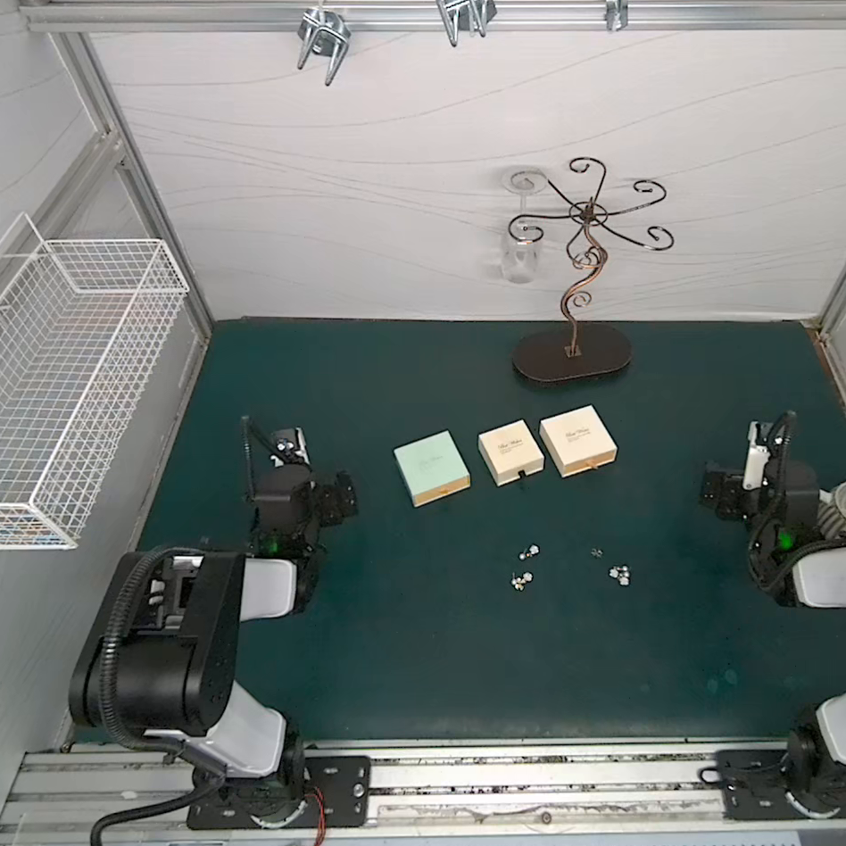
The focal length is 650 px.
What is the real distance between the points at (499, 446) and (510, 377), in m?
0.204
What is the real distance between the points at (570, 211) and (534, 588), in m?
0.539
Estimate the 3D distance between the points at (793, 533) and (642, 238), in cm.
43.1
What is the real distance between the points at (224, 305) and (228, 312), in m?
0.029
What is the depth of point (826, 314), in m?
1.251
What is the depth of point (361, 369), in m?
1.182
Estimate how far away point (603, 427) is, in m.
1.055
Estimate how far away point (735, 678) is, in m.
0.837
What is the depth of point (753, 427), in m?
0.874
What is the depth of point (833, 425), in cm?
111.6
